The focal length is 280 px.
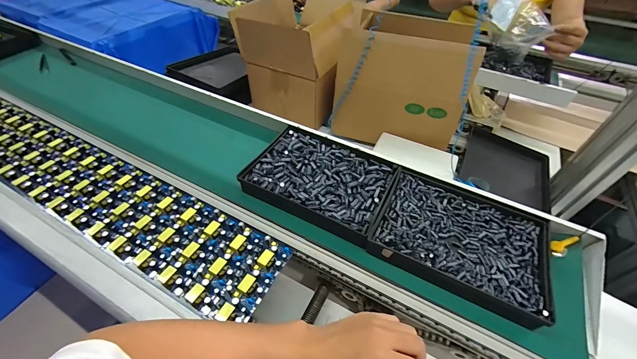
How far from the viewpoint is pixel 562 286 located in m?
0.380

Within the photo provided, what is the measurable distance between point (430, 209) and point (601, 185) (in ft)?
1.148

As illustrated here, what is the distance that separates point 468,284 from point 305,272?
0.263 meters

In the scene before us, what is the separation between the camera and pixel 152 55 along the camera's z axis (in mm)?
876

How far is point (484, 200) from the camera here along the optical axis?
445 millimetres

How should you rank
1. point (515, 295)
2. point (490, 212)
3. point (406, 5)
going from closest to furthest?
1. point (515, 295)
2. point (490, 212)
3. point (406, 5)

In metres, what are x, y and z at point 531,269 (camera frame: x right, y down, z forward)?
(0.289, 0.121, 0.379)

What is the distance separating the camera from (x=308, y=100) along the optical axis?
2.328 ft

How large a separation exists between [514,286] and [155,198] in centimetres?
54.1

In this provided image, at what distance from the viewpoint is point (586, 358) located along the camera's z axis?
12.64 inches

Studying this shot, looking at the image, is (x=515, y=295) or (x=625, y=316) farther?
(x=625, y=316)

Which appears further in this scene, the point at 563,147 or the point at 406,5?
the point at 406,5

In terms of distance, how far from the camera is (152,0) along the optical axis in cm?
96.5

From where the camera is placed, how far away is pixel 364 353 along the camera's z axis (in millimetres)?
266

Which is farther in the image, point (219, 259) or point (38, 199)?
point (38, 199)

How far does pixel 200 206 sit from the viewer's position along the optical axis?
0.453m

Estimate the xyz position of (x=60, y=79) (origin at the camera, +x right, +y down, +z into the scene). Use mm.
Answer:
(-700, -272, 761)

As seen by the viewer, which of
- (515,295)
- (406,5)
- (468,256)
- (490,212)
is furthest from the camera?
(406,5)

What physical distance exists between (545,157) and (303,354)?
75.7cm

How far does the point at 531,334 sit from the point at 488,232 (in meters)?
0.134

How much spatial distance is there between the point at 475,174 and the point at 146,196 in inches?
27.84

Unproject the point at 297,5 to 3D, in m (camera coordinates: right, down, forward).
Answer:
(-0.085, -0.721, 1.160)

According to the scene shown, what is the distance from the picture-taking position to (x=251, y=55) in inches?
27.93
